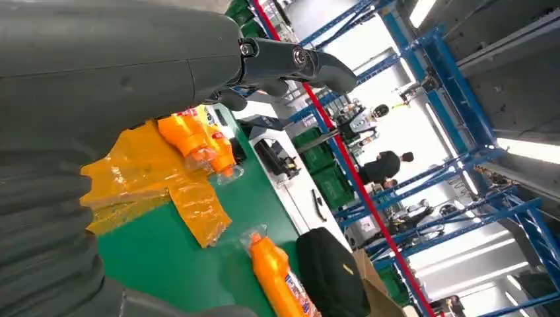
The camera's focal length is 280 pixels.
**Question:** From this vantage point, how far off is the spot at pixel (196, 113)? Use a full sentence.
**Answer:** The distance between the lens and the spot at pixel (196, 113) is 540 mm.

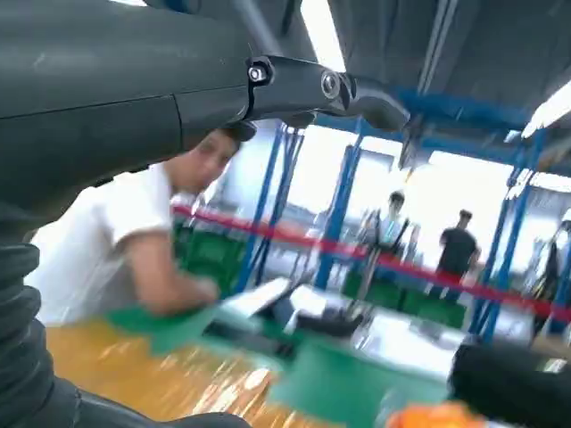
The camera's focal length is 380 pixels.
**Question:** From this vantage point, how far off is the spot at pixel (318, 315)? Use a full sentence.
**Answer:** The distance between the lens and the spot at pixel (318, 315) is 808 mm.

